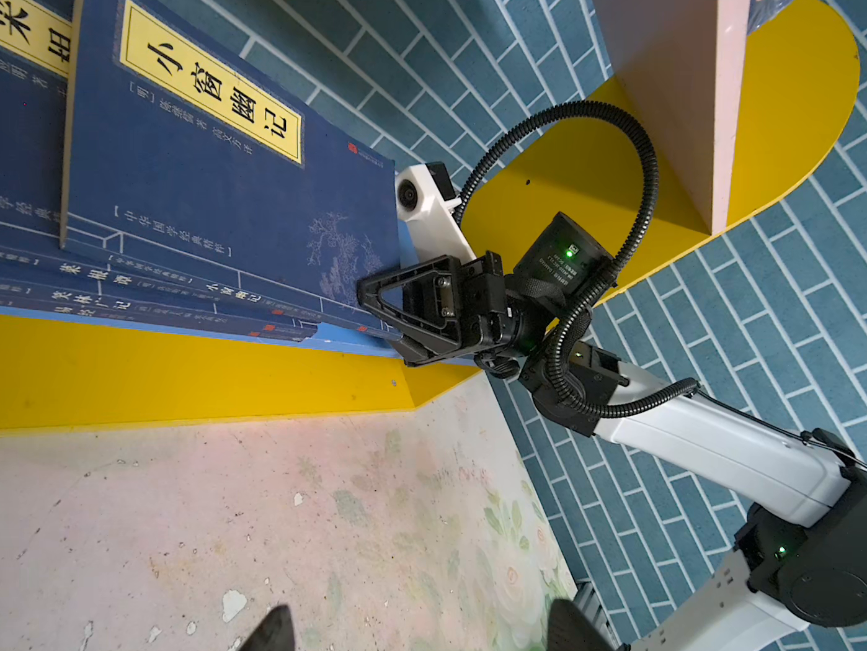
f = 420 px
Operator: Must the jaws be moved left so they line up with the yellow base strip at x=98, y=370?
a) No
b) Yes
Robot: b) Yes
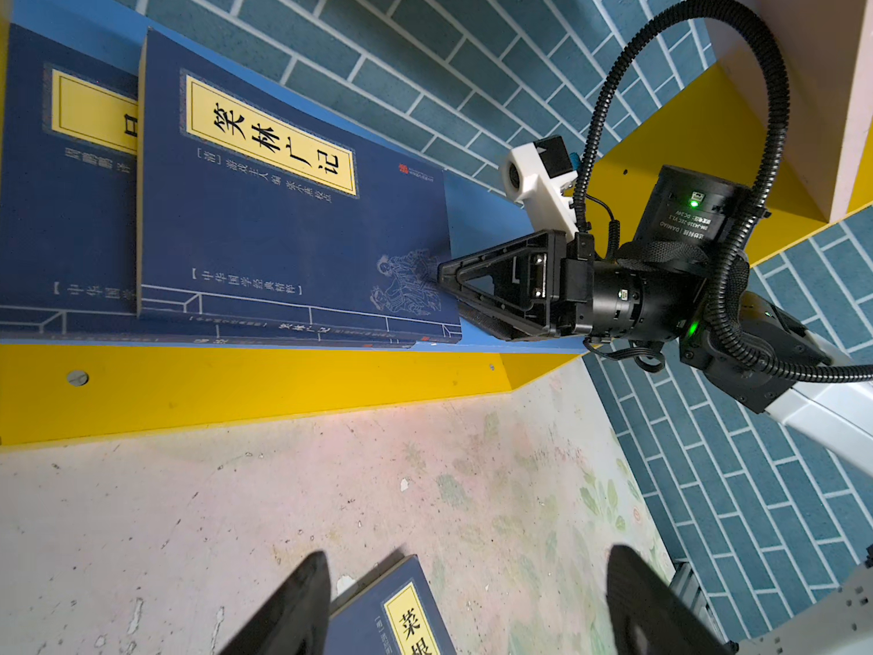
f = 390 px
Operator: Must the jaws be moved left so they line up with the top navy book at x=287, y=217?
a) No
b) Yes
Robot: b) Yes
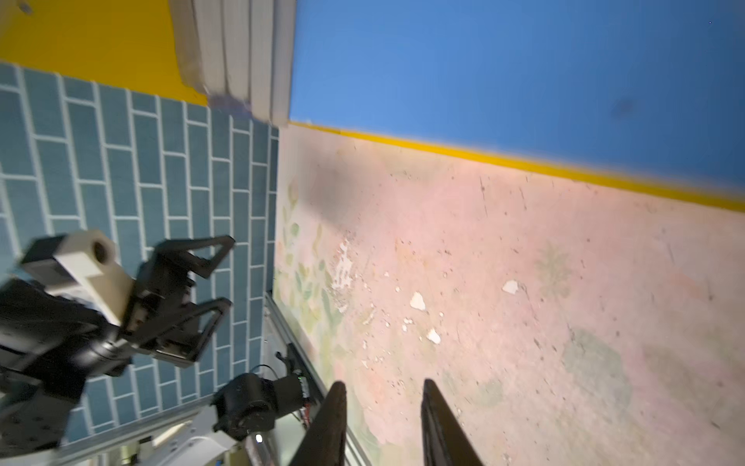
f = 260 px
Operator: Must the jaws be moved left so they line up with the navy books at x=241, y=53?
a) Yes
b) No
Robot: a) Yes
